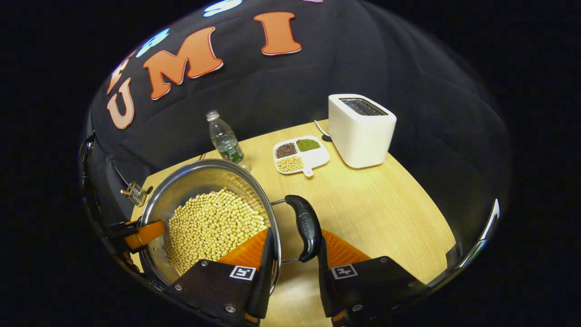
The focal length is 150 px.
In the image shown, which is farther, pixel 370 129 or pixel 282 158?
pixel 282 158

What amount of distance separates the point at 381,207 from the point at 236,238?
11.63 inches

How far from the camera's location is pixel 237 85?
45.7 centimetres

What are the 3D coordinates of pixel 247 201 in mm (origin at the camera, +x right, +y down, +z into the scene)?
(-57, 39, 207)

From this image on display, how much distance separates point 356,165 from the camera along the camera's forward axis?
1.165 ft

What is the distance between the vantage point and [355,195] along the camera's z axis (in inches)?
12.42

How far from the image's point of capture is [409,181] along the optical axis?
30.2cm

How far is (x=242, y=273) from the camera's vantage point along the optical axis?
6.6 centimetres

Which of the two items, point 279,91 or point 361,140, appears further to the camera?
point 279,91

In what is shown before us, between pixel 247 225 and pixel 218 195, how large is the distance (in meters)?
0.08

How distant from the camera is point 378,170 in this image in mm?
351

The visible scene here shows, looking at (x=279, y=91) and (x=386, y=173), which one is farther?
(x=279, y=91)

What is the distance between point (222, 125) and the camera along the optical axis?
0.31 metres

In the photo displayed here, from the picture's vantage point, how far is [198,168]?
0.20 metres

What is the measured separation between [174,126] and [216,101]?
0.25 m

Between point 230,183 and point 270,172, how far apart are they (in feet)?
0.71

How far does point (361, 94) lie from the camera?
0.55m

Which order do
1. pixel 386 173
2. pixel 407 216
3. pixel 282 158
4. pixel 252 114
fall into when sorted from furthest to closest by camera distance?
pixel 252 114, pixel 282 158, pixel 386 173, pixel 407 216

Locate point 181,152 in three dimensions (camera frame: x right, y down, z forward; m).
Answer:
(-0.552, -0.149, 0.624)

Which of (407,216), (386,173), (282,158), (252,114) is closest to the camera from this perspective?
(407,216)

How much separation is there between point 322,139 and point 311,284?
481 millimetres

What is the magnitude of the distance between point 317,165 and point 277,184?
12.2 centimetres

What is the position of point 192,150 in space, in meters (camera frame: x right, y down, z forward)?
(-0.485, -0.156, 0.639)
